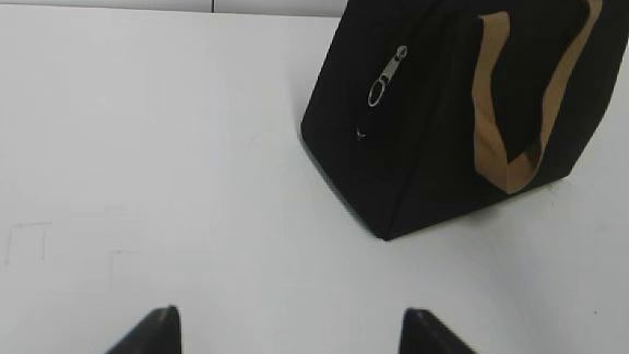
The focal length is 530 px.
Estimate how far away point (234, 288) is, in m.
0.42
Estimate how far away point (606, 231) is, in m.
0.50
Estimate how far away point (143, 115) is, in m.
0.55
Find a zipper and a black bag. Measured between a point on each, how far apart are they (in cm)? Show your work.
Zipper: pixel (387, 74), depth ≈ 37.8 cm
Black bag: pixel (410, 143), depth ≈ 38.5 cm
Offset across the image ≈ 5.1 cm
Depth offset = 38.5 - 37.8 = 0.7 cm
Total distance = √(offset across the image² + depth offset²) = √(5.1² + 0.7²) = 5.1 cm
